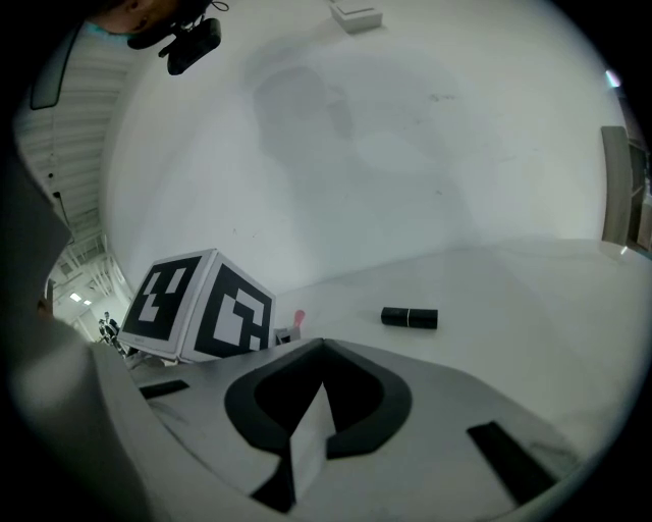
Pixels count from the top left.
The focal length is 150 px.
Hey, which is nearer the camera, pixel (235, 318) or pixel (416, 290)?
Pixel (235, 318) is closer.
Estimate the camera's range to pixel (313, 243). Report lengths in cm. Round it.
It's roughly 35 cm from the lens.
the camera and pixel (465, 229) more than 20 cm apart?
yes
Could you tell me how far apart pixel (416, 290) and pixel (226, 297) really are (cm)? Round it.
Somewhere around 26 cm.
